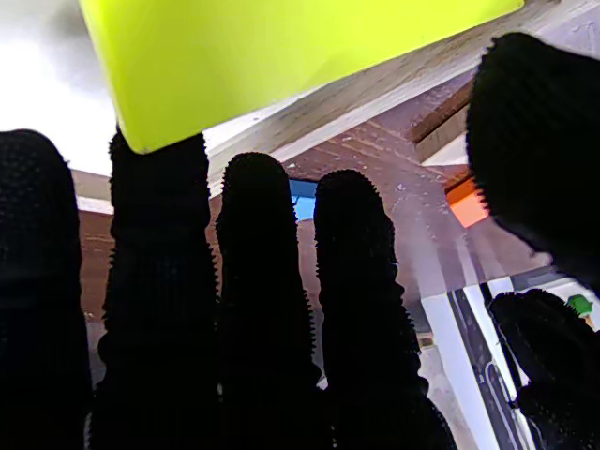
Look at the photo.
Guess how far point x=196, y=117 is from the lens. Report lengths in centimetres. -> 9.0 cm
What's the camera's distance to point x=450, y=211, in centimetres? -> 32.7 cm
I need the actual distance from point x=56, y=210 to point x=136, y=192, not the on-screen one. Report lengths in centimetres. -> 1.4 cm
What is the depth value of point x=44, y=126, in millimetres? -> 122 mm
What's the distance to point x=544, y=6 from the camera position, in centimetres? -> 12.0 cm
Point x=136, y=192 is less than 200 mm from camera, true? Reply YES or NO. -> YES
